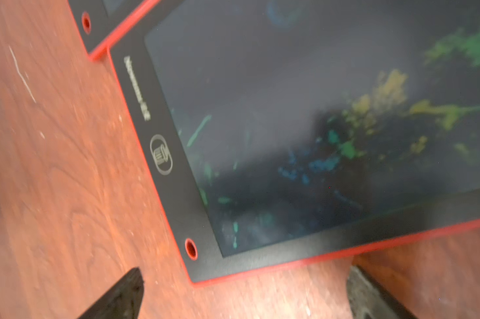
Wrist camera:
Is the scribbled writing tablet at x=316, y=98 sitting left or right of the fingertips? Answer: Right
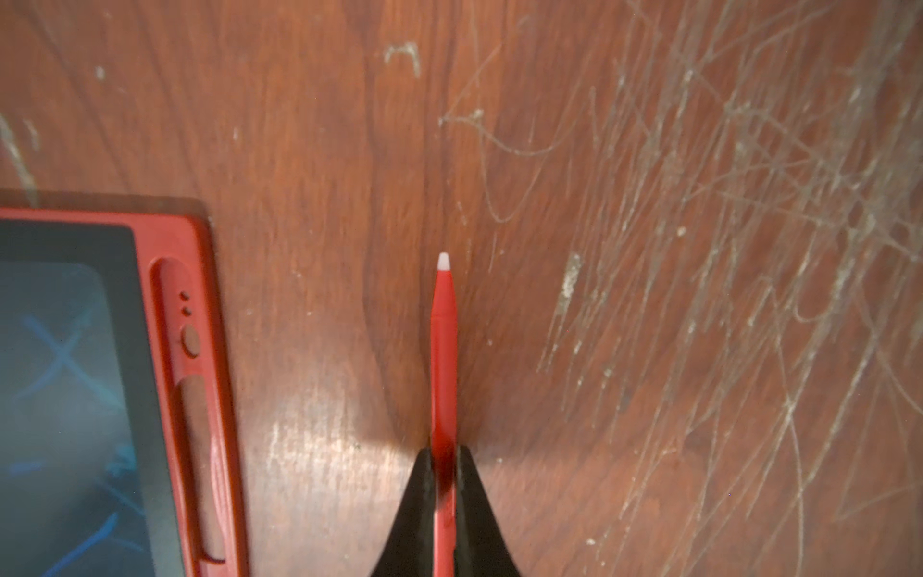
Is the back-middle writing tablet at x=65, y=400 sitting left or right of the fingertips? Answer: Left
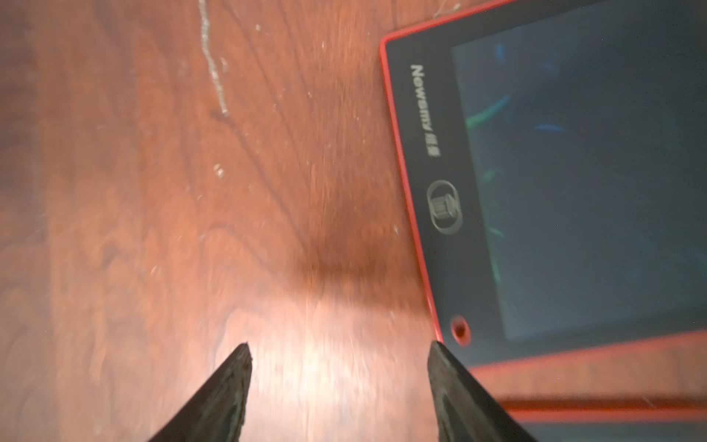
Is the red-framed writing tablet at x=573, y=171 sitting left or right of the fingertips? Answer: Right
